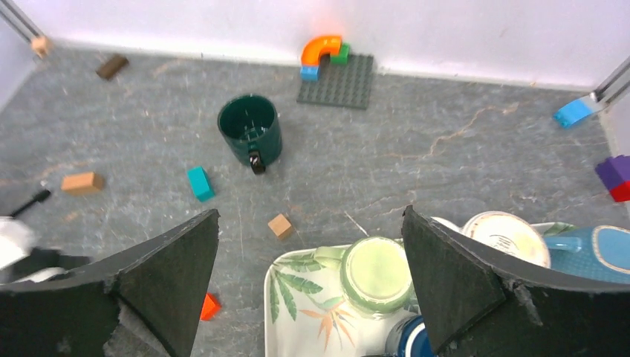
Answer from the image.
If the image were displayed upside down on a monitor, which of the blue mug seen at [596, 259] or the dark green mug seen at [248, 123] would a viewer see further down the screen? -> the dark green mug
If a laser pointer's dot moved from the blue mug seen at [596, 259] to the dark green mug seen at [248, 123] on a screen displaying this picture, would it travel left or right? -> left
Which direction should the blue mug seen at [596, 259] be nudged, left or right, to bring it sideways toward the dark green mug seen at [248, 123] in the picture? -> left
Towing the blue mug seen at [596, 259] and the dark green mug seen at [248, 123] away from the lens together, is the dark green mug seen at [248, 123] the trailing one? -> no
